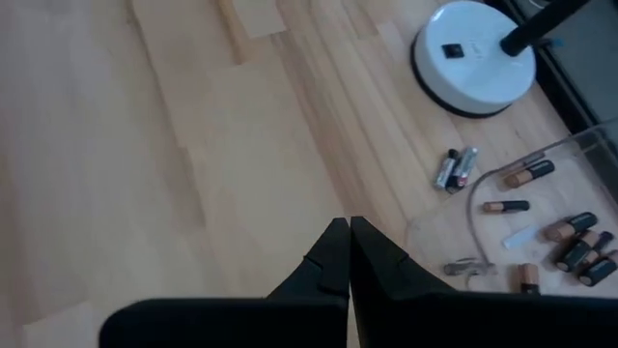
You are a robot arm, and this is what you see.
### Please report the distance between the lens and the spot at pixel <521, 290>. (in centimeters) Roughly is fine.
Approx. 27 centimetres

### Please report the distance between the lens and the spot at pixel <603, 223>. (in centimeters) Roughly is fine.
Approx. 31 centimetres

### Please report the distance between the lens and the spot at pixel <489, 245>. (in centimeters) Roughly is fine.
Approx. 29 centimetres

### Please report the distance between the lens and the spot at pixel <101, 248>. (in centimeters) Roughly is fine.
Approx. 23 centimetres

